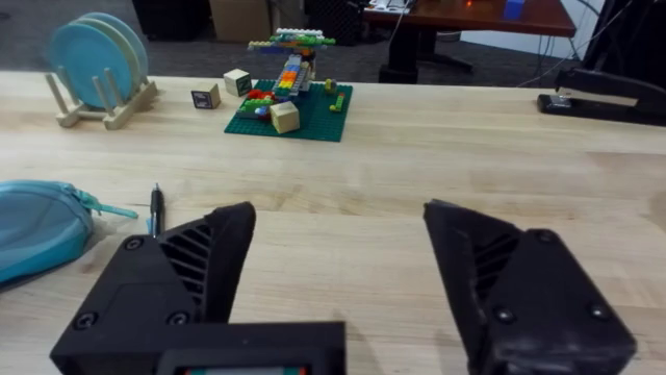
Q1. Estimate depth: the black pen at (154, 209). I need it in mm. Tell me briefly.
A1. Roughly 394 millimeters from the viewpoint.

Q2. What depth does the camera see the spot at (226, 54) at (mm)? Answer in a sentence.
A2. The camera is 2918 millimeters from the spot at (226, 54).

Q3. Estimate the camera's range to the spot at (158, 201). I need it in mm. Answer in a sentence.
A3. It's about 405 millimeters away.

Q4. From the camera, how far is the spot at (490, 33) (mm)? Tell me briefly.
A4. Roughly 2868 millimeters from the viewpoint.

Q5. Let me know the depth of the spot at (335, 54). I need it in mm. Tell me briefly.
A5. 2925 millimeters or so.

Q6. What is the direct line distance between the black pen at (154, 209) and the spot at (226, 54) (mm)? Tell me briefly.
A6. Looks like 2797 millimeters.

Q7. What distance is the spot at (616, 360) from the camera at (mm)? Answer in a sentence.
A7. It's 98 millimeters away.

